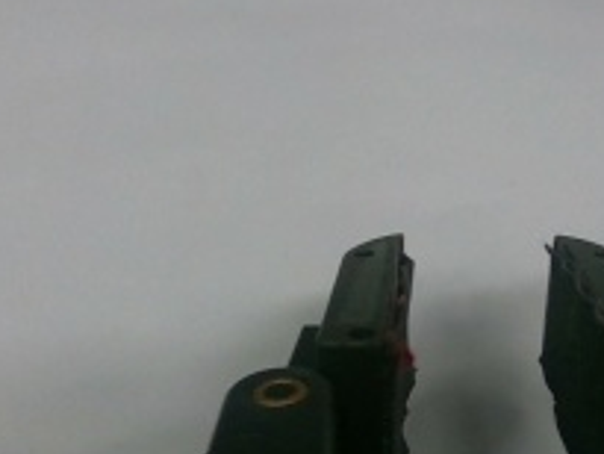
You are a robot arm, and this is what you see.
**Question:** At what distance from the camera does the surface at (x=452, y=449) appear? Report lengths in inches.
**Answer:** It's about 4.1 in away.

**Question:** Camera distance of the surface at (x=590, y=396)? Report lengths in inches.
**Answer:** Maybe 2.8 in.

**Question:** Compute the norm of the vector from the surface at (x=452, y=449) to the surface at (x=163, y=148). Report lengths in inches.
**Answer:** Somewhere around 3.8 in.

